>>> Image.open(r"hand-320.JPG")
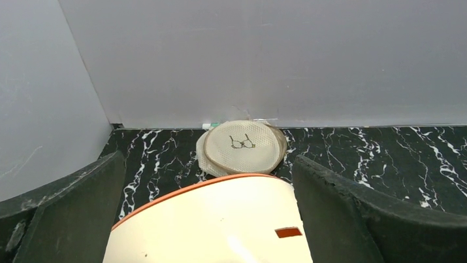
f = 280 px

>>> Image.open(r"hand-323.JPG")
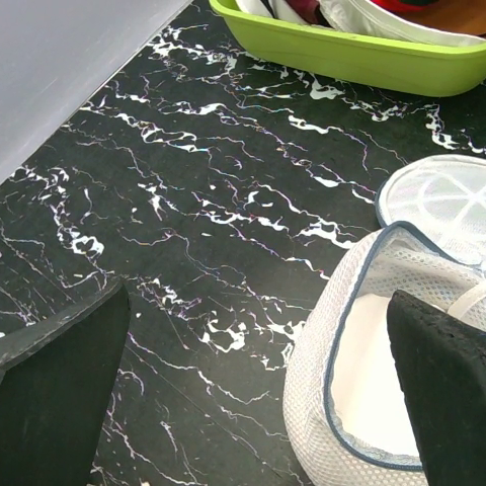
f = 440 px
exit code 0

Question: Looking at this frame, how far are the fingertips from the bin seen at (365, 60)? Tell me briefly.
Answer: The gap is 375 mm.

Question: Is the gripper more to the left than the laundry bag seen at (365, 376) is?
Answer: yes

